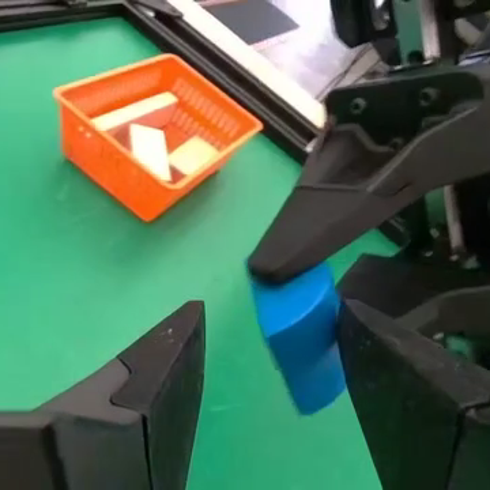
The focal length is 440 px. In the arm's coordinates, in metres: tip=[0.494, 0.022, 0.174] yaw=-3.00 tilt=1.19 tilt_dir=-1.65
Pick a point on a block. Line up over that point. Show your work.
Block: at (301, 334)
Where the gripper would land: (270, 325)
Gap right in the picture ≈ 0.006 m
Gap up in the picture ≈ -0.003 m
Picture right, in the arm's axes = (cos(yaw), sin(yaw)) = (cos(-3.00), sin(-3.00)) = (-0.990, -0.141)
Picture up, in the arm's axes = (-sin(yaw), cos(yaw)) = (0.141, -0.990)
Move = gap right × picture right + gap up × picture up = 0.006 × (-0.990, -0.141) + (-0.003) × (0.141, -0.990) = (-0.006, 0.002) m
New position = tip + move = (0.494, 0.022) + (-0.006, 0.002) = (0.488, 0.024) m
Length of the move = √((-0.006)² + 0.002²) = 0.006 m
Already lined up (within 0.02 m)? 0.006 < 0.02, so yes
